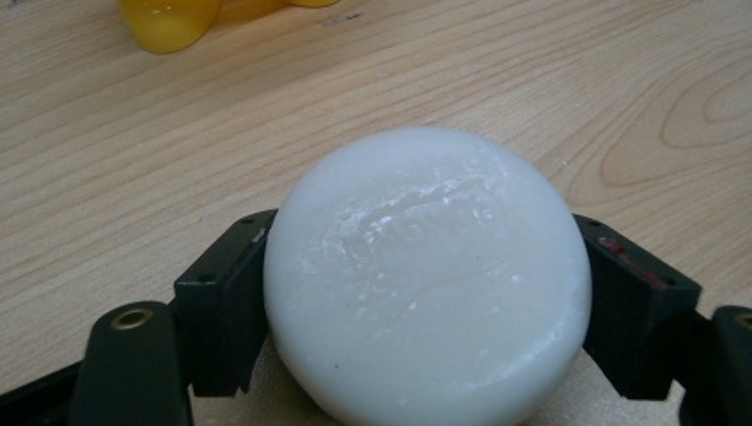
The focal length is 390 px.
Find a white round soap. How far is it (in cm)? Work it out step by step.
Location: (426, 268)
Endpoints: (265, 276), (589, 276)
Size in pixels = 589 − 265 = 324 px
Real size ≈ 6.2 cm
Distance = focal length × real size ÷ size in pixels = 390 × 6.2 ÷ 324 = 7.5 cm
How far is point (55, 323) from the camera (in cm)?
9.9
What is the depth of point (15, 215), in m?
0.113
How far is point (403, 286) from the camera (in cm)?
6.9
